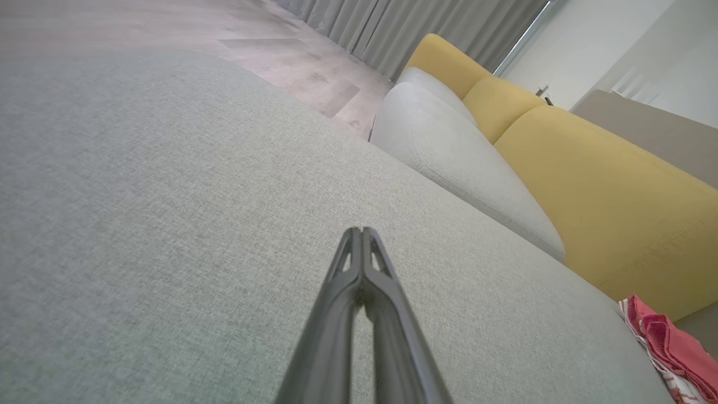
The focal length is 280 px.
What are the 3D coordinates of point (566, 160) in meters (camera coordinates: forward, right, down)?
(1.005, 0.780, -0.199)

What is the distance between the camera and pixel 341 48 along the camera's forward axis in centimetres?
319.1

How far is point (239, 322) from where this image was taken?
14.0 centimetres

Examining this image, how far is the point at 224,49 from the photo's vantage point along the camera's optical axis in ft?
4.508

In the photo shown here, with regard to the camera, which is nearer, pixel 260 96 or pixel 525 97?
pixel 260 96

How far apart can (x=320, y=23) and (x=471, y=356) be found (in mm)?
3879

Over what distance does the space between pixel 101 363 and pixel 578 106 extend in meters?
2.158

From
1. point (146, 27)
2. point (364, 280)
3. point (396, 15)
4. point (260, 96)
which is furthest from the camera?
point (396, 15)

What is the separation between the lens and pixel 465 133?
1.032 meters

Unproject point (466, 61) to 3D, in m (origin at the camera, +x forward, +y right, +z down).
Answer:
(2.517, 1.010, -1.416)

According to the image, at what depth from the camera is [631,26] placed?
1.477 meters

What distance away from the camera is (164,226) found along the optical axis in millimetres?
154

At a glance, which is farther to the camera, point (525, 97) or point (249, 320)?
point (525, 97)

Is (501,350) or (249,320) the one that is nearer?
(249,320)

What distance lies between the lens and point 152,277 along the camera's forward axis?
134 mm

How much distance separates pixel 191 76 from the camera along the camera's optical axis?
0.976ft

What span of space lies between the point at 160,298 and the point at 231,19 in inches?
89.49

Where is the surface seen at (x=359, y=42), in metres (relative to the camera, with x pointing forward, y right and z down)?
(3.276, 0.017, -2.059)

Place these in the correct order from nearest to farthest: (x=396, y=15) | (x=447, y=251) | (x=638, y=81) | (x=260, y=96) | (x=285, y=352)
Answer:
(x=285, y=352) < (x=447, y=251) < (x=260, y=96) < (x=638, y=81) < (x=396, y=15)

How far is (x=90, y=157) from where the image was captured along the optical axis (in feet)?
0.528

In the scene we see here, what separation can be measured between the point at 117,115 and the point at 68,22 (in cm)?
119.2

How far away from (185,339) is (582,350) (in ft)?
1.197

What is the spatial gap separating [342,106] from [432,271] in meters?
1.620
